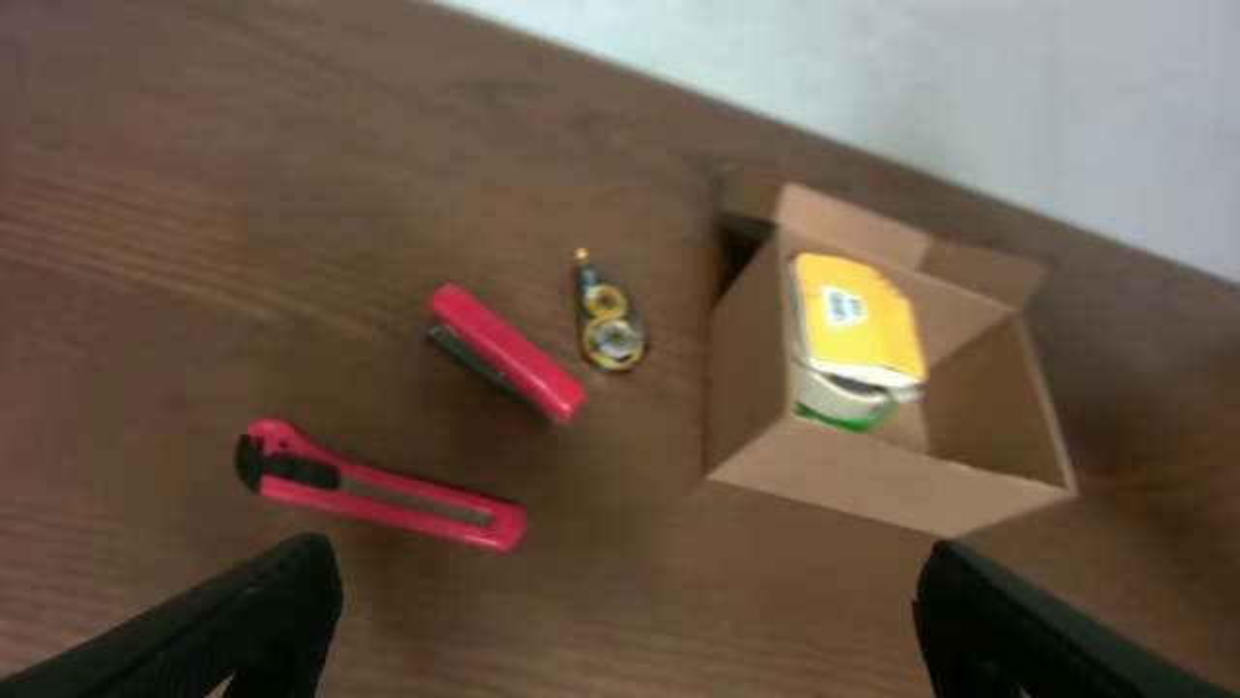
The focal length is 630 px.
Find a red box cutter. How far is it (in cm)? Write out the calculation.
Location: (291, 472)
Edges: (240, 446), (513, 544)
Apparent size = sqrt((513 - 240)^2 + (544 - 446)^2) = 290 px
Real size: about 14.2 cm
Depth = focal length * real size / apparent size = 630 * 14.2 / 290 = 30.8 cm
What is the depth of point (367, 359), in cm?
35.9
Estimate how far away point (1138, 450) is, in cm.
56.0
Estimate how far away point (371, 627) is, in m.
0.293
